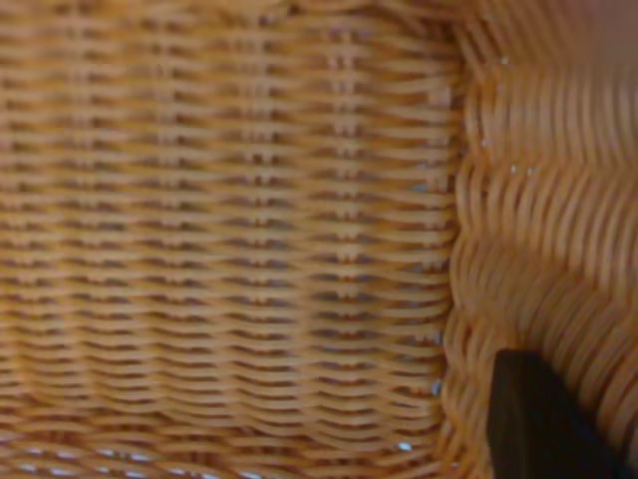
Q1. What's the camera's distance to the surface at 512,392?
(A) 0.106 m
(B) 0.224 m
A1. A

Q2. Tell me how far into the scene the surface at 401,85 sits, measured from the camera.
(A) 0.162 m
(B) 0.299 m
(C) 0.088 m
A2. A

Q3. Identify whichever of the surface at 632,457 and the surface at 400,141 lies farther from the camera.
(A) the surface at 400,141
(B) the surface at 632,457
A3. A

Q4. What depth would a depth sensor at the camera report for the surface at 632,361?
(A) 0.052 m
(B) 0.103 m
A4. B

